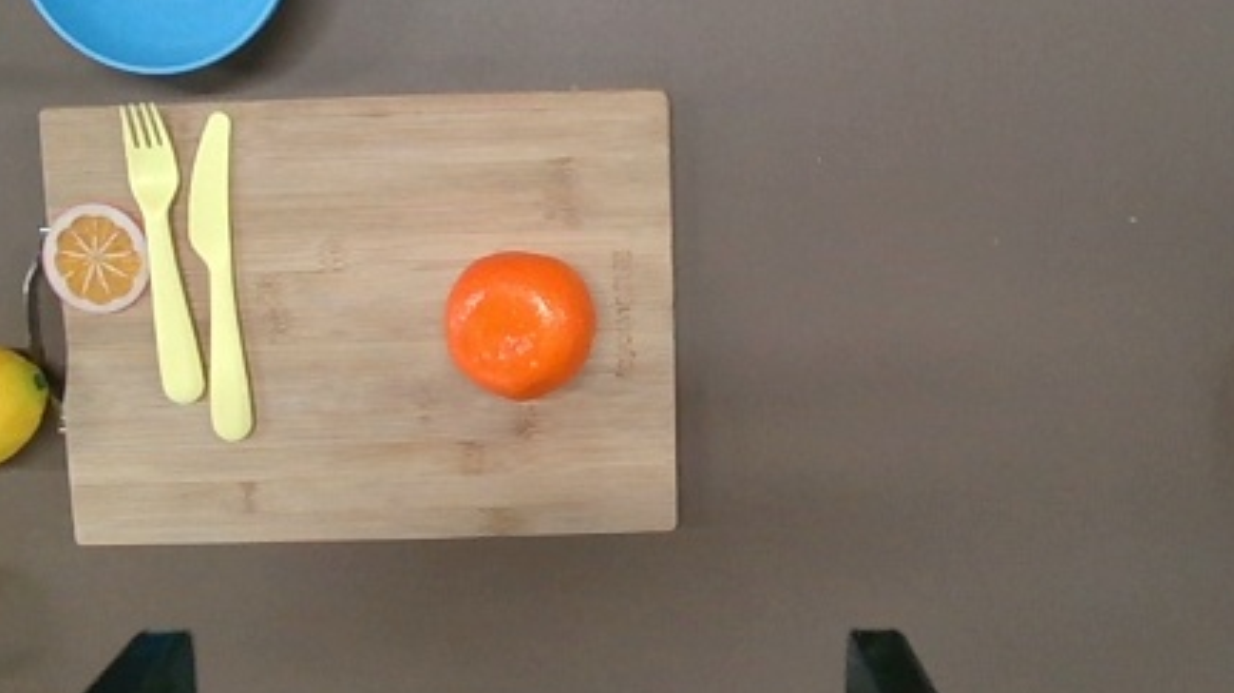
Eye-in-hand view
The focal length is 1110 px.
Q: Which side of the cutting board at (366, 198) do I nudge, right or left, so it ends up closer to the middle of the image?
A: Left
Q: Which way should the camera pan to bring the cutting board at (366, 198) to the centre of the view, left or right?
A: Left
